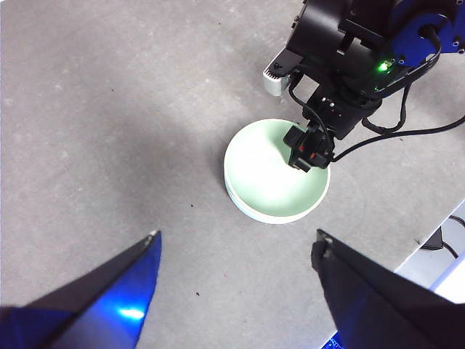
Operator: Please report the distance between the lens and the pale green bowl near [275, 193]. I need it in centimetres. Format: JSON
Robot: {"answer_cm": 45.7}
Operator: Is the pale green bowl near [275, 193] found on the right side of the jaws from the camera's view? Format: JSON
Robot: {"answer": true}
